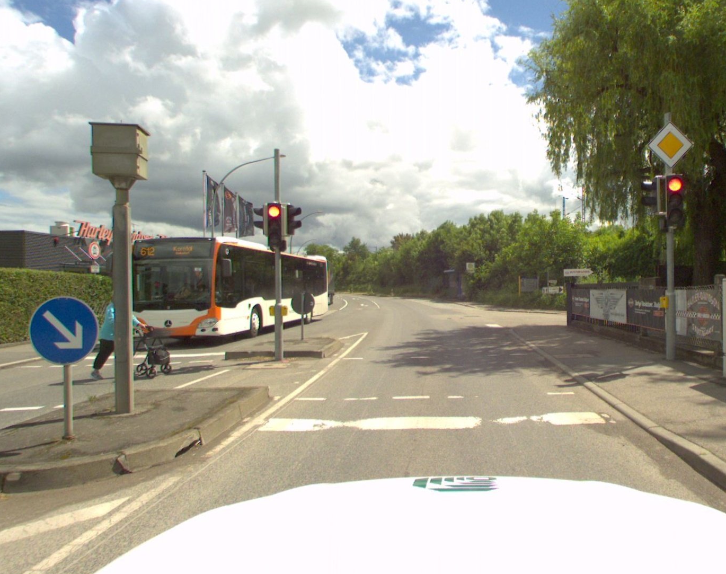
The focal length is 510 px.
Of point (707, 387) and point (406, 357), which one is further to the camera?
point (406, 357)

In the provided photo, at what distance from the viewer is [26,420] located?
22.1 feet

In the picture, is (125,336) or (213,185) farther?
(213,185)

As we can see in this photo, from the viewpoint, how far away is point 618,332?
38.0 ft

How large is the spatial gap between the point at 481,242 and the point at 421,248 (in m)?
18.1

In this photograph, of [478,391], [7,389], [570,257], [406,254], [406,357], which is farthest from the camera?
[406,254]

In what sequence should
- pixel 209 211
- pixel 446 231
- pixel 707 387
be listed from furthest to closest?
pixel 446 231
pixel 209 211
pixel 707 387

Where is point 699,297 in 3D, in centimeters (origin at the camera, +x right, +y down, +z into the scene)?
(562, 18, 772)

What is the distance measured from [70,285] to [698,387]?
17554 millimetres

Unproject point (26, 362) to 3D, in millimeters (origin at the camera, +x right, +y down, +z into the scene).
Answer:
(-7112, 1611, 12644)

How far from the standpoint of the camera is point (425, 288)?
6746 cm

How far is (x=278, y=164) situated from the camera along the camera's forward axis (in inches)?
426

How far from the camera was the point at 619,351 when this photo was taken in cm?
960

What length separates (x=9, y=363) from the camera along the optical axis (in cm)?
1236

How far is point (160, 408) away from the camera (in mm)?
6230

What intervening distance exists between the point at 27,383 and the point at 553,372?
349 inches

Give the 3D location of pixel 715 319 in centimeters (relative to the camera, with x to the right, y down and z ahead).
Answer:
(556, 51, 728)

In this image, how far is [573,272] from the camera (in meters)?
31.5

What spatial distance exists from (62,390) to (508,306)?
29.3 meters

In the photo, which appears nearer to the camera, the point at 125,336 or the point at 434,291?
the point at 125,336

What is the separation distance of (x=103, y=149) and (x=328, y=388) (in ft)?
13.7

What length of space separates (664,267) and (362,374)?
629 inches

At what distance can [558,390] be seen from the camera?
6.88m
